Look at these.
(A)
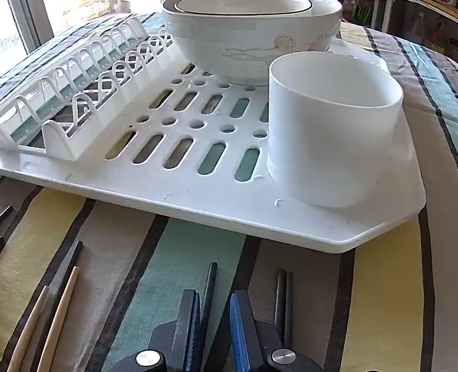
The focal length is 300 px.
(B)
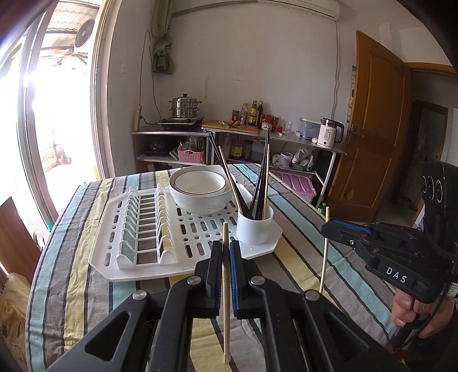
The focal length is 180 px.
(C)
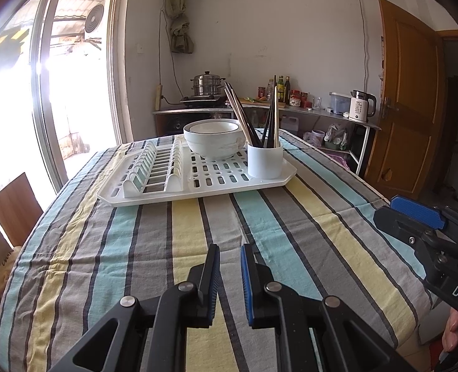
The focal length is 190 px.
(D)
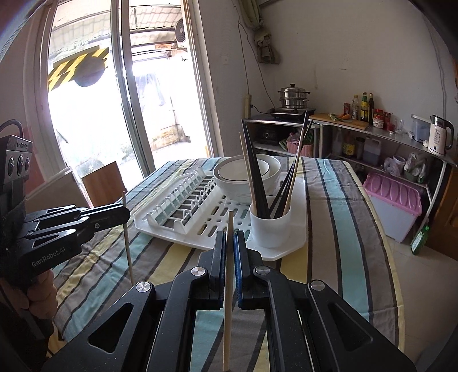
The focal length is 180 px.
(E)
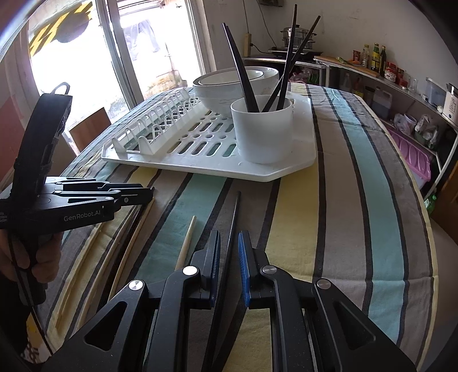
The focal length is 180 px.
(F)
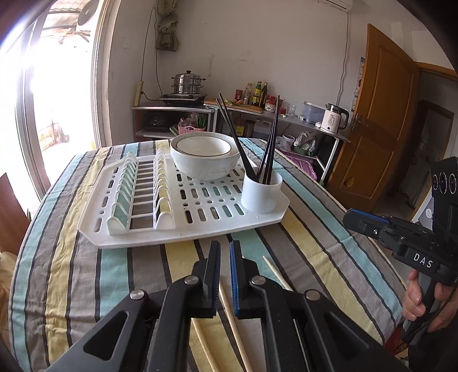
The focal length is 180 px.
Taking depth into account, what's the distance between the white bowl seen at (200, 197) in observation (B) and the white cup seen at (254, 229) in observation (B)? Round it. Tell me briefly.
That's roughly 12 cm.

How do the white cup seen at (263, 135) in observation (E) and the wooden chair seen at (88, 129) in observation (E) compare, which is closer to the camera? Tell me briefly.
The white cup, by the look of it.

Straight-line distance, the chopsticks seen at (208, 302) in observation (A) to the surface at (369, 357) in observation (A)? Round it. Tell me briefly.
Straight line: 8 cm.

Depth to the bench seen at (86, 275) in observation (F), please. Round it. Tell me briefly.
That's 17 cm.

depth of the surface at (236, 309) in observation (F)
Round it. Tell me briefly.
That's 7 cm.

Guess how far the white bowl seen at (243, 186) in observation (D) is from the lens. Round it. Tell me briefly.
Roughly 34 cm.

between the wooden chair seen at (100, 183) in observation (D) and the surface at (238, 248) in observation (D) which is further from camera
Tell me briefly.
The wooden chair seen at (100, 183) in observation (D) is deeper.

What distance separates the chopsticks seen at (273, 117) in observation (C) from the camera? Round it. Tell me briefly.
Estimated at 37 cm.

